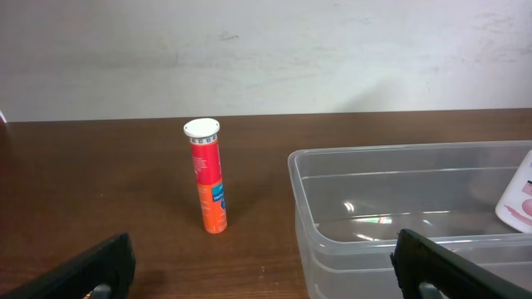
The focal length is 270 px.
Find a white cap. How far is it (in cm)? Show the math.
Position in the image: (200, 128)
Edge pixels: (184, 127), (219, 127)
Span in pixels = 219 − 184 = 35 px
Physical span ≈ 3.4 cm
Depth = focal length × physical span ÷ span in pixels = 270 × 3.4 ÷ 35 = 26.2 cm
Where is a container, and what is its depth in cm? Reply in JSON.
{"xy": [371, 191], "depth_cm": 32.4}
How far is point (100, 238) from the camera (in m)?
0.318
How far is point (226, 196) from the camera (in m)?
0.385
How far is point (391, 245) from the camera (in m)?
0.188
